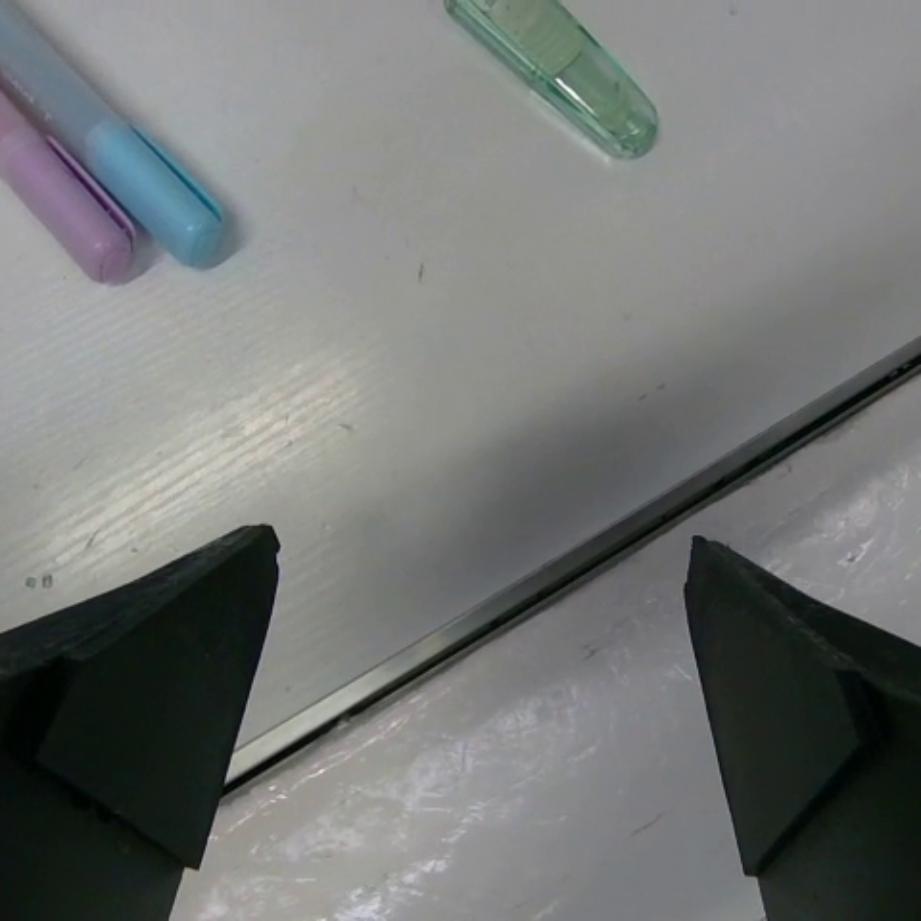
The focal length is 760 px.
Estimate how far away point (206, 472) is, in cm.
25.0
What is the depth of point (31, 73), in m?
0.23
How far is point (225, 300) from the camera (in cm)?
24.9
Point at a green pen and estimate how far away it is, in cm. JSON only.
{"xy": [534, 37], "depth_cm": 24.6}
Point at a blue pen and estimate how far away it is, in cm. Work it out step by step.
Position in the image: (119, 154)
Edge pixels: (65, 145), (106, 104)
Apparent span = √((106 - 65)² + (145 - 104)²) = 58 px
Real span ≈ 1.8 cm
Distance from the camera = focal length · real span / apparent span = 760 · 1.8 / 58 = 23.6 cm
